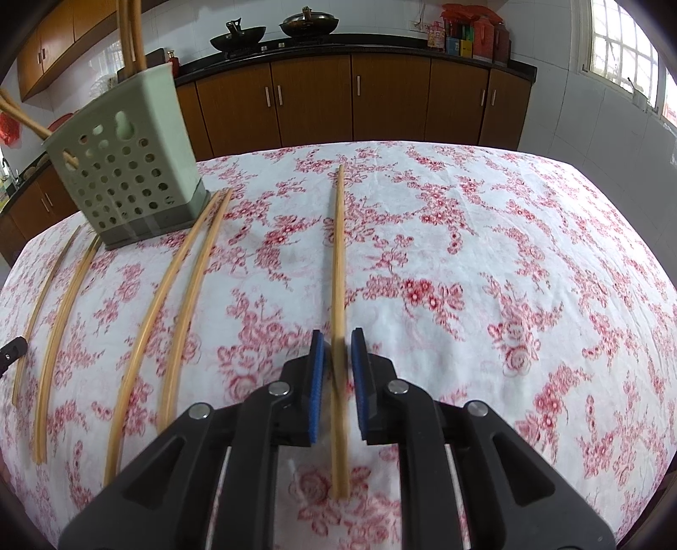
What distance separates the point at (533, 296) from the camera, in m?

0.140

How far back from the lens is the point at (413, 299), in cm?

14.4

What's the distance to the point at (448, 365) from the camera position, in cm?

11.7

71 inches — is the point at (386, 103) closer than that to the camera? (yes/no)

yes

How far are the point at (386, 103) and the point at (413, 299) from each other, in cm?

130.8

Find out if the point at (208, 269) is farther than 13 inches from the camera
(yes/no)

no

